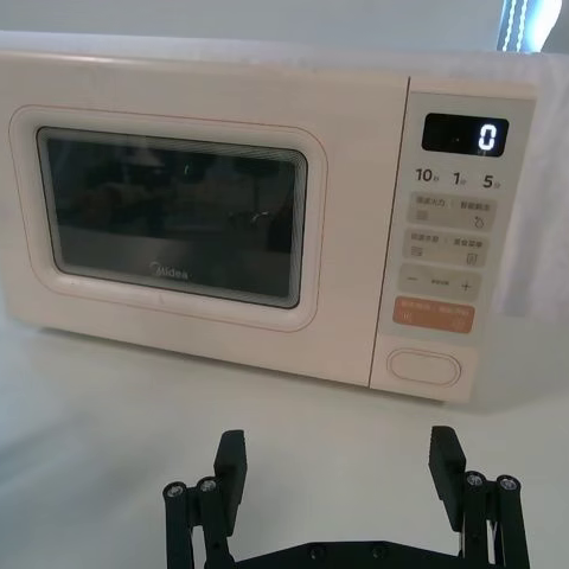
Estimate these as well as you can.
Q: How far off is the wide cream button from whoever took this picture?
A: 15 inches B: 9 inches C: 3 inches D: 5 inches
A: A
Q: If you measured the wide cream button with a tape, what would you get along its longest side?
A: 2 inches B: 1 inch
A: A
